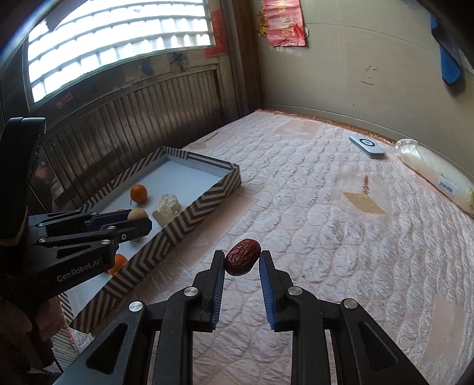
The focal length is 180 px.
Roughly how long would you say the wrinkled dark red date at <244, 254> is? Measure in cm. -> 2.8 centimeters
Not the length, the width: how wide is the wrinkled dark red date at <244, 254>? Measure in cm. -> 1.8 centimeters
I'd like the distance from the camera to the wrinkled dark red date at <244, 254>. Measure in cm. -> 11.5 centimeters
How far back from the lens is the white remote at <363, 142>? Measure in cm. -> 33.7 centimeters
